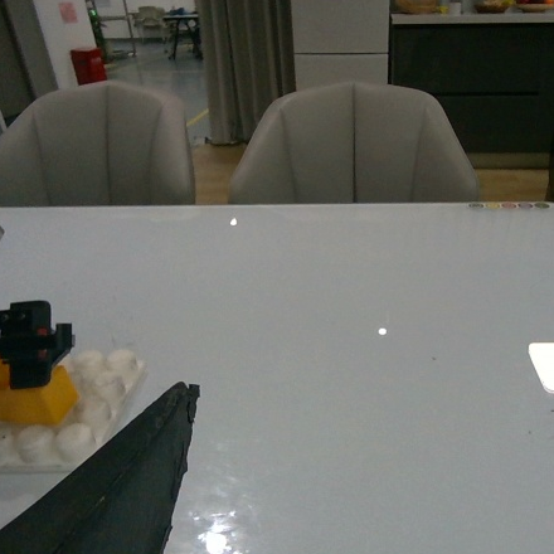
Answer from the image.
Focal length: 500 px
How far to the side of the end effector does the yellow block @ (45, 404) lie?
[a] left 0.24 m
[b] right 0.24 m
a
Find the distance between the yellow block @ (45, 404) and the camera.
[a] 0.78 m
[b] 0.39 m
b
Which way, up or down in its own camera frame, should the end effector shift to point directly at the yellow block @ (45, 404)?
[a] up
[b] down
b
